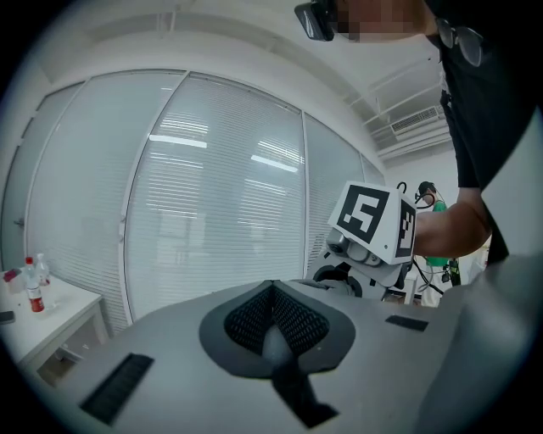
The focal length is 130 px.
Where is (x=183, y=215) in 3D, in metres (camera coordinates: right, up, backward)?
(-0.452, 0.011, -0.579)

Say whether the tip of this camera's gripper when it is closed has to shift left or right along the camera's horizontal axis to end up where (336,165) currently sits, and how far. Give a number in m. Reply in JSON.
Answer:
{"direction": "right", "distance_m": 0.665}

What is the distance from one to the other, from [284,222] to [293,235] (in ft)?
0.368

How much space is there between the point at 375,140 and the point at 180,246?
3704mm

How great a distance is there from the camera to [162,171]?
0.532 m

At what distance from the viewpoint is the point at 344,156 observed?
1.326m

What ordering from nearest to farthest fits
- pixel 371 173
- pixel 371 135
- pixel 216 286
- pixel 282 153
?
pixel 216 286, pixel 282 153, pixel 371 173, pixel 371 135

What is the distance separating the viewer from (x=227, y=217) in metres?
0.689

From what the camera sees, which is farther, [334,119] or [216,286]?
[334,119]

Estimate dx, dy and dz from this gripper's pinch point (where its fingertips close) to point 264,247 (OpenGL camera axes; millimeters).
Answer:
(-57, -127, -667)

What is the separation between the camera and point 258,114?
2.751 ft

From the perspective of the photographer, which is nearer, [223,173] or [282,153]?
[223,173]

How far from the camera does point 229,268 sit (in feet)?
2.190

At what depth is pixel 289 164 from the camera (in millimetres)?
926

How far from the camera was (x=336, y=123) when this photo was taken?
1372mm

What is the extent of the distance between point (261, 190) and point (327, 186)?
649 millimetres

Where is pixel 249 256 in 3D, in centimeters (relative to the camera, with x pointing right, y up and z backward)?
(-13.2, -22.7, -72.8)

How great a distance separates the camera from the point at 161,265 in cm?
50.0

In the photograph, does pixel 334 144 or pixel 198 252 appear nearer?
pixel 198 252

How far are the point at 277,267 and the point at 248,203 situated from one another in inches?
17.95

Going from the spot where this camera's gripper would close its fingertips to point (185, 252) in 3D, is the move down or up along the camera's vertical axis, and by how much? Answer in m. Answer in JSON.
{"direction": "down", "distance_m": 0.121}

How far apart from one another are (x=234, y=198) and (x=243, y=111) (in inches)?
27.12

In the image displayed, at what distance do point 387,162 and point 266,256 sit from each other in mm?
3283

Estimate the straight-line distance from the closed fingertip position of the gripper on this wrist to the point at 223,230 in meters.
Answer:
0.626

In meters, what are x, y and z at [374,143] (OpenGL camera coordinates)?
(2.196, 1.601, -2.088)

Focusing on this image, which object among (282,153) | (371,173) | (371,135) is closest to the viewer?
(282,153)

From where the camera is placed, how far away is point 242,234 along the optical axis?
71.9cm
